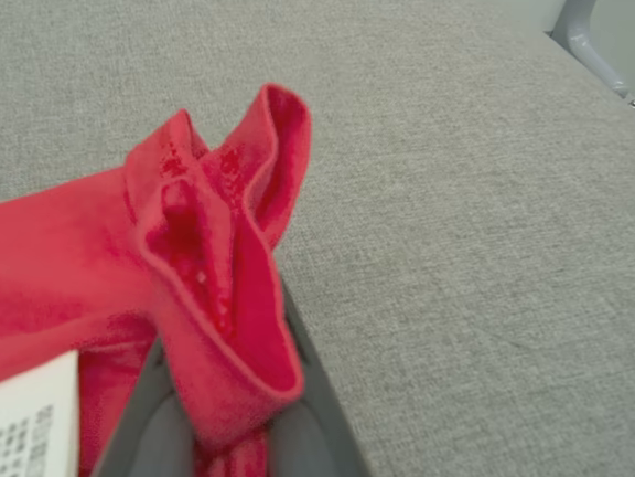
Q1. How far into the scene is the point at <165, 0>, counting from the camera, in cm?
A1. 27.0

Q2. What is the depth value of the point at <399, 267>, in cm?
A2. 17.8

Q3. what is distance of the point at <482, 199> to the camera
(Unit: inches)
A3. 8.1

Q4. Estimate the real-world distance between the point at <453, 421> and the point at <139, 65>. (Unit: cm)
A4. 18.3

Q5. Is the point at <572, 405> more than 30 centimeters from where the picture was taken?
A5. no

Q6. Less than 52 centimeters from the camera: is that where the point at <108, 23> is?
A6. yes

